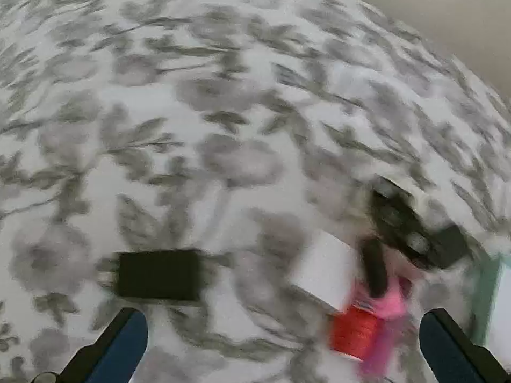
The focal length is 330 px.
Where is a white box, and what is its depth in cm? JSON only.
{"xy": [324, 274], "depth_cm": 20.7}
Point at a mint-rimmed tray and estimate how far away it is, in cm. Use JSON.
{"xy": [481, 305], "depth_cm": 23.4}
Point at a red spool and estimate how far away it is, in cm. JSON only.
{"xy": [352, 329], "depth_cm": 20.5}
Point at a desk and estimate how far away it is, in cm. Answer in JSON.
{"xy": [67, 106], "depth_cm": 24.1}
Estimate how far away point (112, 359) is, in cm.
8.0
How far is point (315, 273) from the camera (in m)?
0.206
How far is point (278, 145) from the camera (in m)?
0.267
